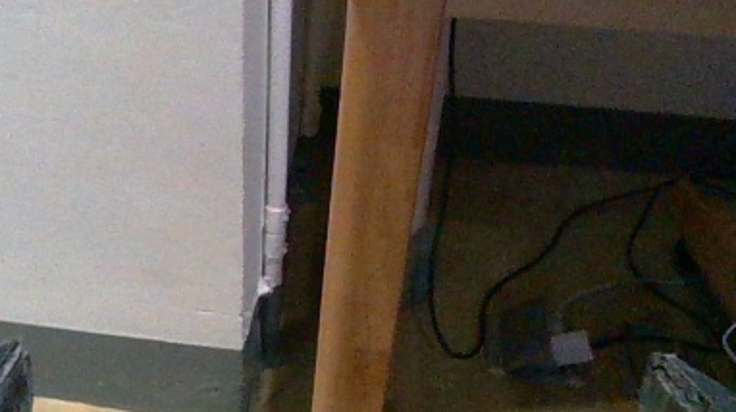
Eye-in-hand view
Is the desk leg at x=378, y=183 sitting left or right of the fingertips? right
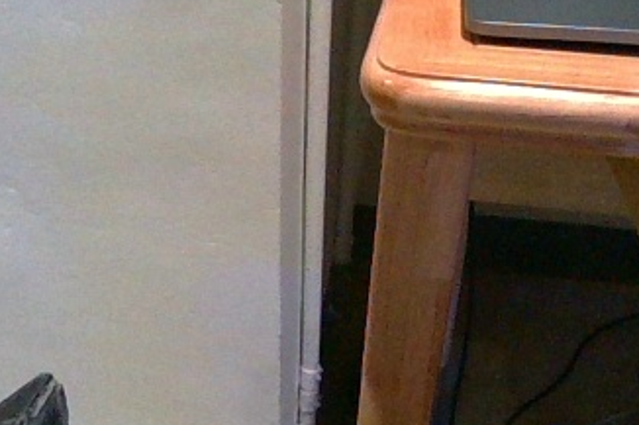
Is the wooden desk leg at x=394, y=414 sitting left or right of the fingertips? right
